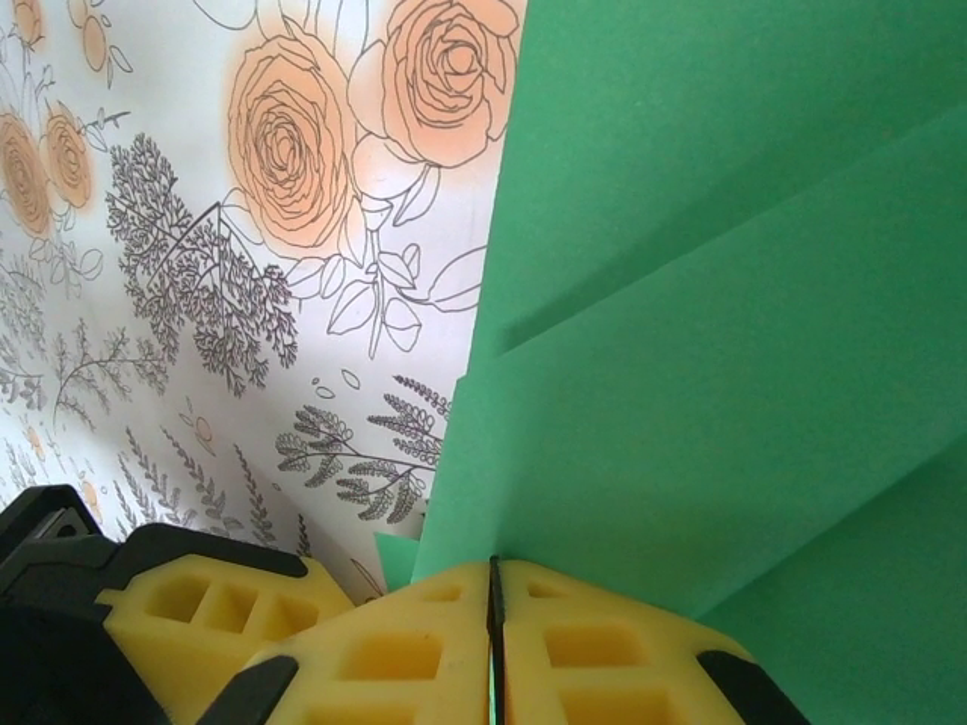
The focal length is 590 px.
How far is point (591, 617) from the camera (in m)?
0.071
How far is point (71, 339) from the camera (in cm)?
21.1
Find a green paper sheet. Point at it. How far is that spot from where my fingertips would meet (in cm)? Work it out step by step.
Where the fingertips would meet: at (495, 586), depth ≈ 9.3 cm
Green paper sheet: at (670, 441), depth ≈ 7.1 cm
Forward = object depth - fingertip depth = 7.1 - 9.3 = -2.2 cm
Right of the fingertips ≈ 2.1 cm
Down from the fingertips ≈ -2.6 cm
Straight-line distance = √(forward² + right² + down²) = √((-2.2)² + 2.1² + (-2.6)²) = 4.0 cm
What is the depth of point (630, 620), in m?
0.070
